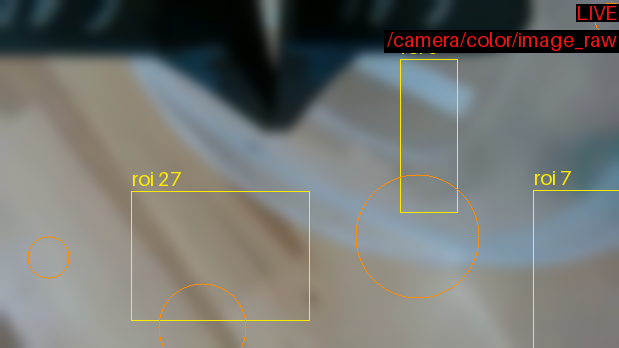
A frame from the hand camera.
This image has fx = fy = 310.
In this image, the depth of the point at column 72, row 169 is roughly 12.1 cm.
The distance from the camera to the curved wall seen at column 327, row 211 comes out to 11.4 cm.
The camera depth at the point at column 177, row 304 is 11.9 cm.
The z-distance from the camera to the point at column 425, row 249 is 11.3 cm.
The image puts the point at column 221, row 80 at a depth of 6.9 cm.
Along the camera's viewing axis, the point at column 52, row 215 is 12.0 cm out.
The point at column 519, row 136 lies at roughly 11.3 cm from the camera.
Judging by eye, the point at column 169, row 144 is 12.0 cm from the camera.
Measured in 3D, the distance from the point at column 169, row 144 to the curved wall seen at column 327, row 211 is 6.5 cm.
